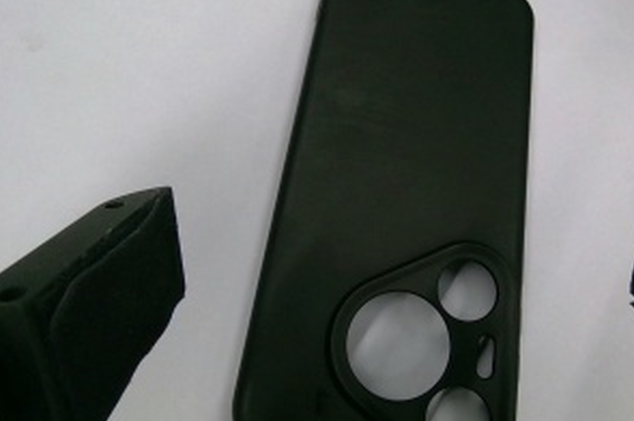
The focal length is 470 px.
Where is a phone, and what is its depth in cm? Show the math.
Position in the image: (402, 198)
Edges: (275, 206), (524, 225)
Size in the image = sqrt((524 - 275)**2 + (225 - 206)**2) = 250 px
Actual size ~ 7.6 cm
Depth = focal length * actual size / size in the image = 470 * 7.6 / 250 = 14.3 cm
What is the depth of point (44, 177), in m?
0.144
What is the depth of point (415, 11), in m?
0.164
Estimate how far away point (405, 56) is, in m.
0.158
